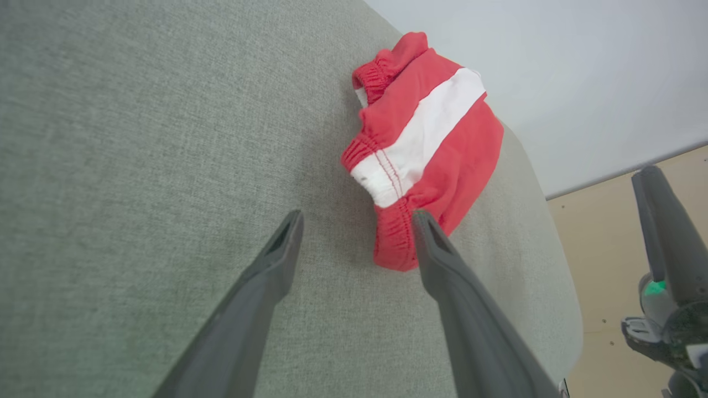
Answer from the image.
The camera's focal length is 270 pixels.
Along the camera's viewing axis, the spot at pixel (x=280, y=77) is 0.173 metres out.
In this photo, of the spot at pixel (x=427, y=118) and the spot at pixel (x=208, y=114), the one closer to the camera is the spot at pixel (x=208, y=114).
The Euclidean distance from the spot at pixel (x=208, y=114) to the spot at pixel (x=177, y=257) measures 0.073 metres.
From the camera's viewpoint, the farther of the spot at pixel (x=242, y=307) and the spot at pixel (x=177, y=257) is the spot at pixel (x=177, y=257).
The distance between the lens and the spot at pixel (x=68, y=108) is 0.098 metres.
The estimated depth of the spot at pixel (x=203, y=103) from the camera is 0.134 metres.
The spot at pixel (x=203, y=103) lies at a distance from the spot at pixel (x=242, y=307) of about 0.113 metres.
